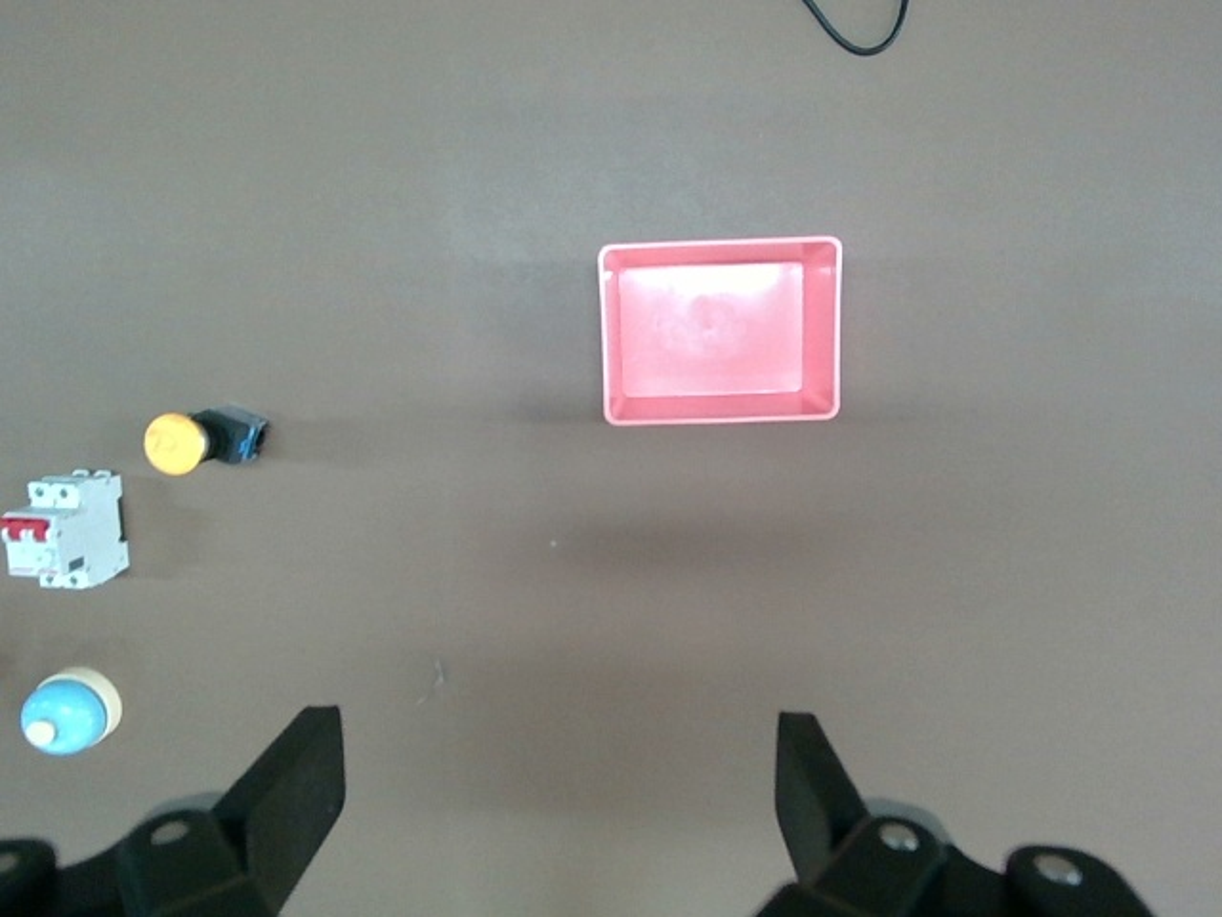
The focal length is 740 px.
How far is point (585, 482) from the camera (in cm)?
53.5
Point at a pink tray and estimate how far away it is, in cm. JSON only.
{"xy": [718, 329], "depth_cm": 50.7}
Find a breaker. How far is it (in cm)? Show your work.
Pixel: (65, 539)
Edges: (58, 476), (68, 586)
Apparent span = sqrt((68 - 58)^2 + (586 - 476)^2) = 110 px
Actual span: about 7.8 cm
Distance = focal length * actual span / apparent span = 740 * 7.8 / 110 = 52.5 cm
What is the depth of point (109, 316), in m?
0.527
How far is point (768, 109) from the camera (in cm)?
48.2
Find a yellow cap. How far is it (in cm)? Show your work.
Pixel: (176, 440)
Edges: (153, 421), (196, 464)
Apparent span = sqrt((196 - 153)^2 + (464 - 421)^2) = 61 px
Actual span: about 3.9 cm
Distance = focal length * actual span / apparent span = 740 * 3.9 / 61 = 47.3 cm
